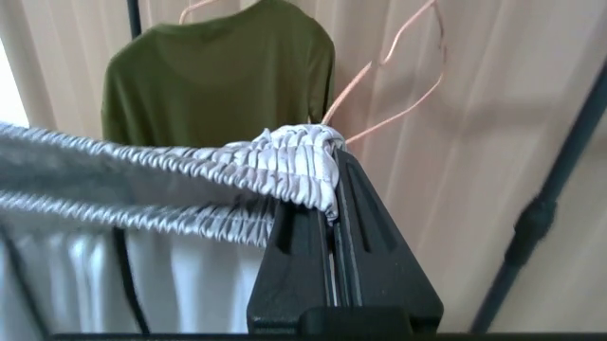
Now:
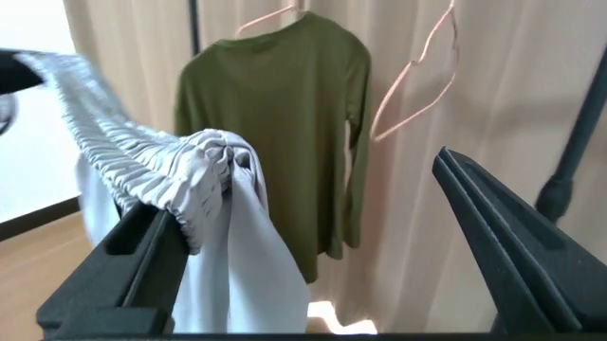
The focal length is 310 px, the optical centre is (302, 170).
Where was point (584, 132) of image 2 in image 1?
[573, 149]
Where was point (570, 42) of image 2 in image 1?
[549, 40]
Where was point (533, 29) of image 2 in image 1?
[512, 25]
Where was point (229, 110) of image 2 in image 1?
[174, 110]
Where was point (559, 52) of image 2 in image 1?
[537, 51]
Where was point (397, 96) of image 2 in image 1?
[363, 92]
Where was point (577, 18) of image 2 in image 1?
[557, 14]
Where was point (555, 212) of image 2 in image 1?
[536, 235]
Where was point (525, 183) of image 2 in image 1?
[497, 186]
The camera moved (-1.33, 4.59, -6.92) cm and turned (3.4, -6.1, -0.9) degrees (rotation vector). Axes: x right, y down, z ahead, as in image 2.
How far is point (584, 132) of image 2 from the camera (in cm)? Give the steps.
In image 1: (573, 149)
Lens distortion: small
Without the rotation = (573, 149) rotated by (-3.4, 6.1, 0.9) degrees = (637, 171)
Disparity in x = 637 - 584 = 53 px
Pixels from centre = 637 - 302 = 335 px
Depth = (focal length × move right - pixels from centre × move ahead) / disparity = (310 × (-1.33) - 335 × (-6.92)) / 53 = (-412.3 - (-2318.2)) / 53 = 1905.9 / 53 = 36.0 cm
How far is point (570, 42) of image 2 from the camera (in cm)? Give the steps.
In image 1: (549, 40)
Lens distortion: small
Without the rotation = (549, 40) rotated by (-3.4, 6.1, 0.9) degrees = (603, 54)
Disparity in x = 603 - 570 = 33 px
Pixels from centre = 603 - 302 = 301 px
Depth = (focal length × move right - pixels from centre × move ahead) / disparity = (310 × (-1.33) - 301 × (-6.92)) / 33 = (-412.3 - (-2082.92)) / 33 = 1670.62 / 33 = 50.6 cm
